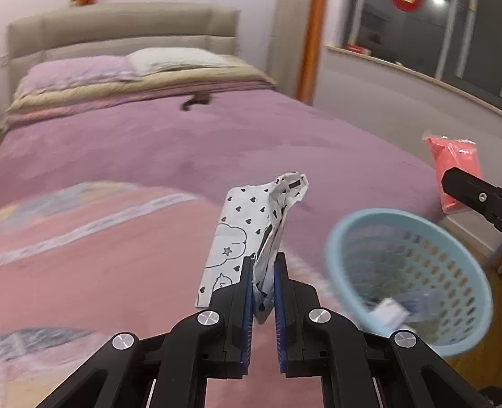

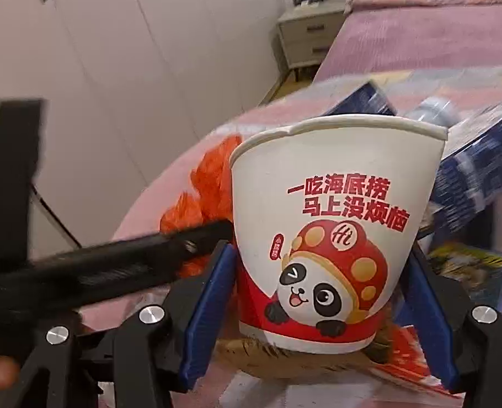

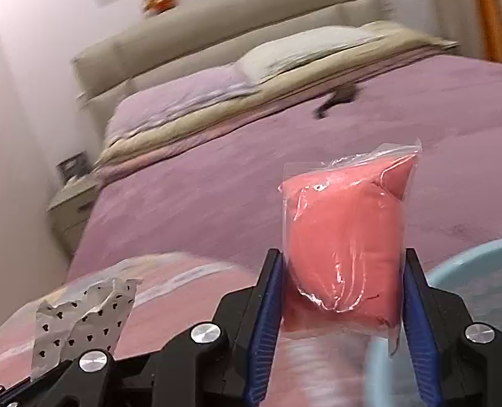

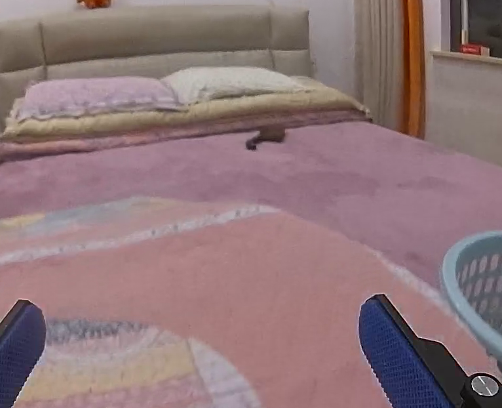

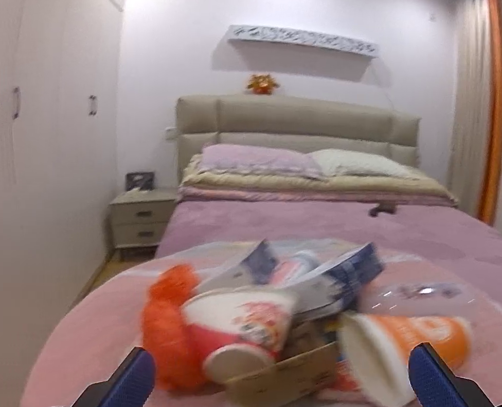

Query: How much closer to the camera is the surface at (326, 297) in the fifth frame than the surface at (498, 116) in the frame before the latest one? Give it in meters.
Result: 1.578
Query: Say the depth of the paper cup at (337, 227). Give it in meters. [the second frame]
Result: 0.095
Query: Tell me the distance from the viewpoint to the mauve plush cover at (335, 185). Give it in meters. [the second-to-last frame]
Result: 1.105
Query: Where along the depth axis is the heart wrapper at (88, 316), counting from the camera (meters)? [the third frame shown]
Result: 0.424
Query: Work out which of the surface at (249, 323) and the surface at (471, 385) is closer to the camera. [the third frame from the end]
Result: surface at (471, 385)
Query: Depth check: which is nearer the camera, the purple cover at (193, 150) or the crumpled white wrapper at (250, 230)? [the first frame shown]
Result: crumpled white wrapper
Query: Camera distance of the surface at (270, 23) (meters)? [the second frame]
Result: 1.953
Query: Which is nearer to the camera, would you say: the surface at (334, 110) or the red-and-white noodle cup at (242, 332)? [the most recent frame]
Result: red-and-white noodle cup at (242, 332)
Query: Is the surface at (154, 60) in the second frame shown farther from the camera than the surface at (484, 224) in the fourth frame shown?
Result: Yep
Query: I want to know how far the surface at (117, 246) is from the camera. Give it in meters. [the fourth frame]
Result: 0.366
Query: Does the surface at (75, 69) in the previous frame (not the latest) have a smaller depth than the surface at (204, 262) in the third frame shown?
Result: Nope
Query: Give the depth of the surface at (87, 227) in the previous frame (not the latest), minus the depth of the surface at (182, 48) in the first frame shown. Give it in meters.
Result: -1.258
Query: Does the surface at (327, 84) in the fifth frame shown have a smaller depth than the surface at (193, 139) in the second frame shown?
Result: Nope
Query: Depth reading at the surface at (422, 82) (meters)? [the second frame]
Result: 0.336
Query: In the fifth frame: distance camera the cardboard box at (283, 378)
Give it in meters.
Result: 0.193
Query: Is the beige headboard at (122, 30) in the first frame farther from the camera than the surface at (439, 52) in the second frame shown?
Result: Yep
